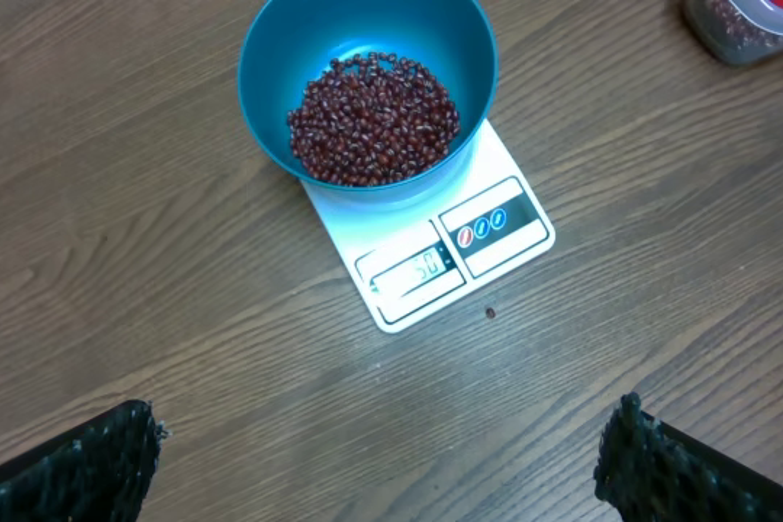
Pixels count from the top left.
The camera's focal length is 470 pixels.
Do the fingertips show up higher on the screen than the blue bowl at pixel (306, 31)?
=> no
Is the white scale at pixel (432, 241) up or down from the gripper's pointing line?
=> down
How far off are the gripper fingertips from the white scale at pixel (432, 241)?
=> 27 centimeters
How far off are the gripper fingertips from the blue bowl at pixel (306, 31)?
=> 33 centimeters
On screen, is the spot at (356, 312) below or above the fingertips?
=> above
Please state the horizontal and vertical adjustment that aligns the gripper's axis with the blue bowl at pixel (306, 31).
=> left by 6 centimeters and up by 7 centimeters
